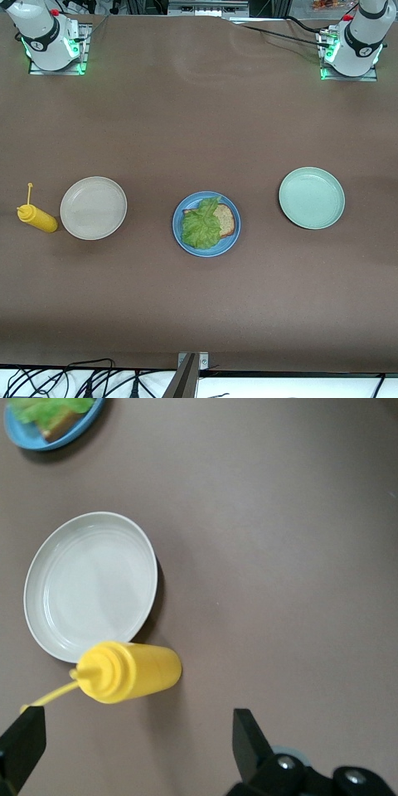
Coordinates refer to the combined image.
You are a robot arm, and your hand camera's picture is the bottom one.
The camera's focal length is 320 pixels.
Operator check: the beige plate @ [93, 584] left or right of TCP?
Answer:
left
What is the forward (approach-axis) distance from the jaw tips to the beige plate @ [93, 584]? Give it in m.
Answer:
0.265 metres
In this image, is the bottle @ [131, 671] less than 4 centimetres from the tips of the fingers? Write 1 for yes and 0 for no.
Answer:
0
